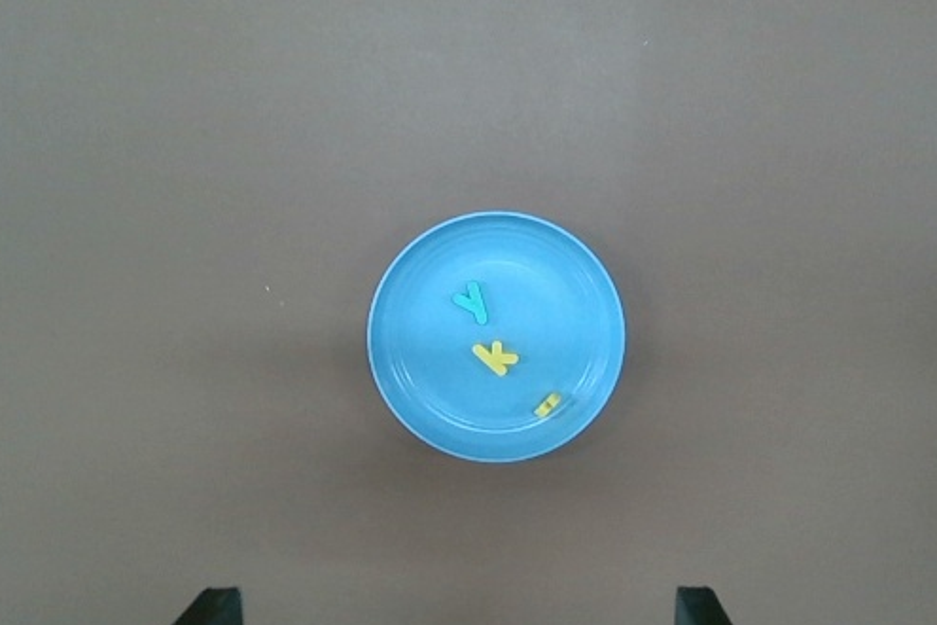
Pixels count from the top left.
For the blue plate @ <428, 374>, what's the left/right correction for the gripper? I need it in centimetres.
left: 5.3
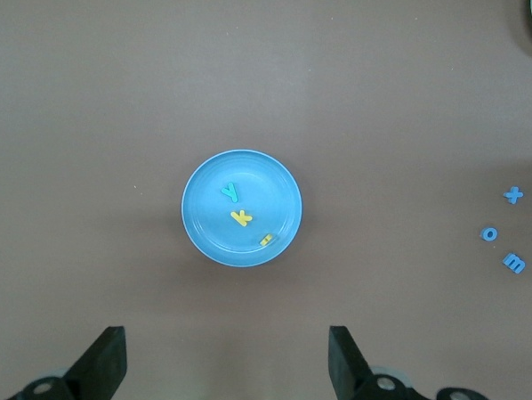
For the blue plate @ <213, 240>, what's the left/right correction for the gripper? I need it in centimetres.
left: 5.4
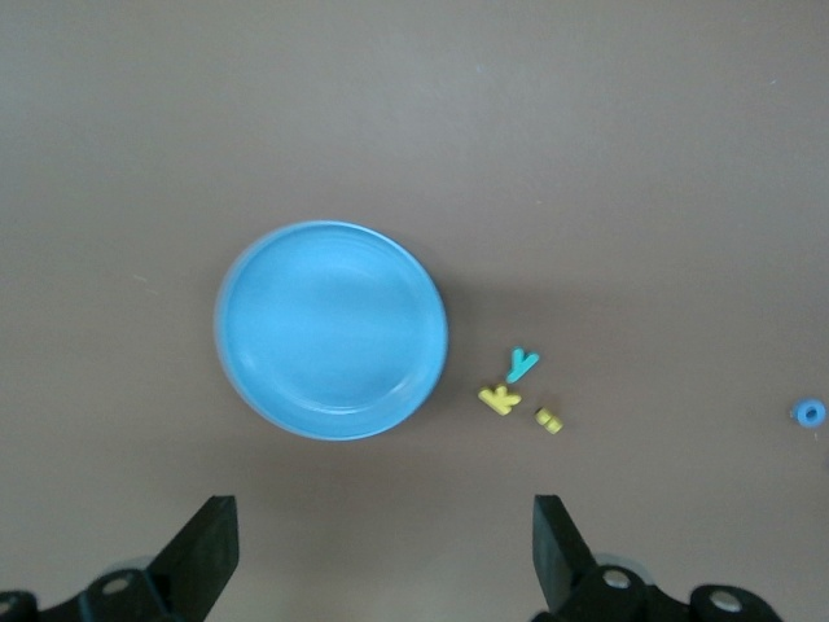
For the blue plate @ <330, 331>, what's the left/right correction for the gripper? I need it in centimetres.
left: 6.9
